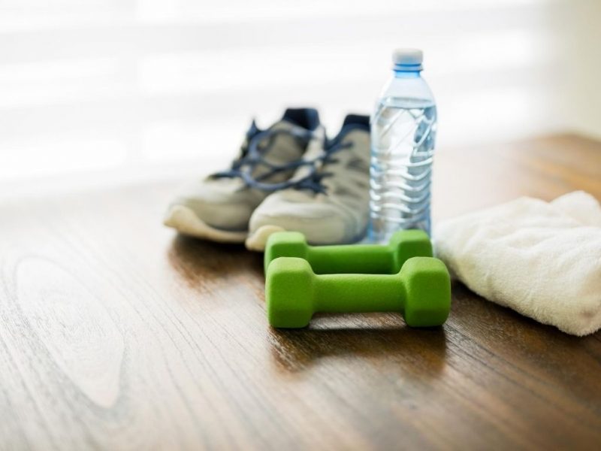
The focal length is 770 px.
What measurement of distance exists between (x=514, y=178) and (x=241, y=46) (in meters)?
0.69

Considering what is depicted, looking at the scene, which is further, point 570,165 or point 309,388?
point 570,165

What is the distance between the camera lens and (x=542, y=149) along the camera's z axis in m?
1.71

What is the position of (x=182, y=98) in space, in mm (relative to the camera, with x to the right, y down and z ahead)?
(-267, -289, 1755)

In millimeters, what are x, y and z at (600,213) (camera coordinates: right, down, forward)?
(449, -17, 1156)

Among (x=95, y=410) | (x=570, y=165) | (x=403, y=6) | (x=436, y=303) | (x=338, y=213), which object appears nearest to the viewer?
(x=95, y=410)

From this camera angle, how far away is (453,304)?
3.41 feet

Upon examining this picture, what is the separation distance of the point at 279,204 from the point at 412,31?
0.99 meters

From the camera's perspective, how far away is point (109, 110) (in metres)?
1.67

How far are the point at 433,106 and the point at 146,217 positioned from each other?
0.54 m

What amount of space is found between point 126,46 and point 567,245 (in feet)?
3.45

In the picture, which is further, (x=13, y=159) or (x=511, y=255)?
(x=13, y=159)

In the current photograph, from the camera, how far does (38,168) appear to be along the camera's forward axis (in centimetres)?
164

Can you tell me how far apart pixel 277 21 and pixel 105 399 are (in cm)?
120

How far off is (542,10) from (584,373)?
1.60m

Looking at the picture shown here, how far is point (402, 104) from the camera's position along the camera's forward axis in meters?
1.19

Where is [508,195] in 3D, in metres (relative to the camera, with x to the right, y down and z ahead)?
(0.39, -0.06, 1.44)

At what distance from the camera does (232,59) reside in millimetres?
1784

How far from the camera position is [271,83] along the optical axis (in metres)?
1.86

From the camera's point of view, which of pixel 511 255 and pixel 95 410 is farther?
pixel 511 255

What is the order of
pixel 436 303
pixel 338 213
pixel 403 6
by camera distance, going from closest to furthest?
1. pixel 436 303
2. pixel 338 213
3. pixel 403 6

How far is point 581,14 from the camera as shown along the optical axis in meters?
2.28

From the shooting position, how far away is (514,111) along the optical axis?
229 centimetres
